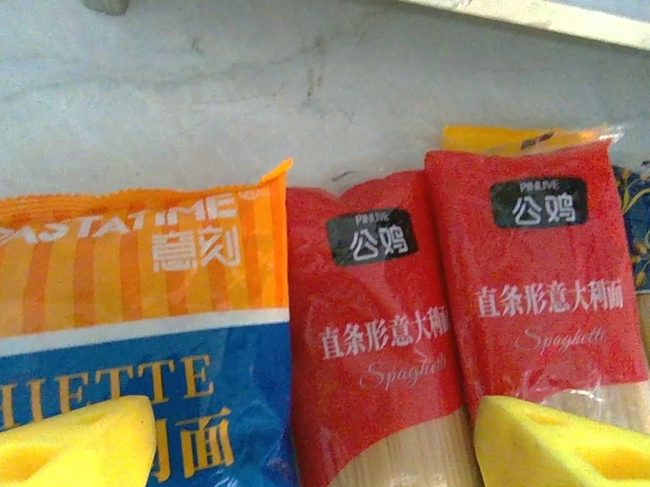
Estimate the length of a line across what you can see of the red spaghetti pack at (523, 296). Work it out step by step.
True size ≈ 7.8 cm
Opposite edges: (452, 310), (631, 276)
Size in the image = √((631 - 452)² + (310 - 276)²) = 182 px
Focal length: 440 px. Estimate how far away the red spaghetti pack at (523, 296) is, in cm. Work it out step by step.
Distance = focal length · true size / size in the image = 440 · 7.8 / 182 = 18.9 cm
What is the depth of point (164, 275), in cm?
13.2
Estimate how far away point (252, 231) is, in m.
0.149
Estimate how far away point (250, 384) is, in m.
0.135
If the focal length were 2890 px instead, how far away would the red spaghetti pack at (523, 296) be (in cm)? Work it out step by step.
Distance = focal length · true size / size in the image = 2890 · 7.8 / 182 = 123.9 cm
